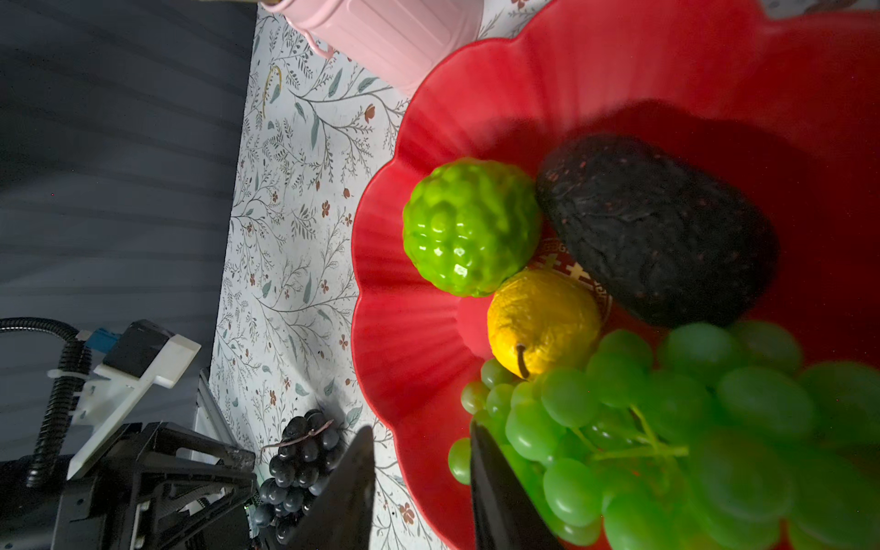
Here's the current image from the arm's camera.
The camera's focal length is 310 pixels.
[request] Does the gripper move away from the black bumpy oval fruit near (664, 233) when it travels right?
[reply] No.
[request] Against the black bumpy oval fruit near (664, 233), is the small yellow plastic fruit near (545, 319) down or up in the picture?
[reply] Down.
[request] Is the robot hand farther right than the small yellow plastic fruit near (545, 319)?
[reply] No.
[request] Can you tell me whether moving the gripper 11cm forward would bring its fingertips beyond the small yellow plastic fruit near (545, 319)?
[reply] Yes.
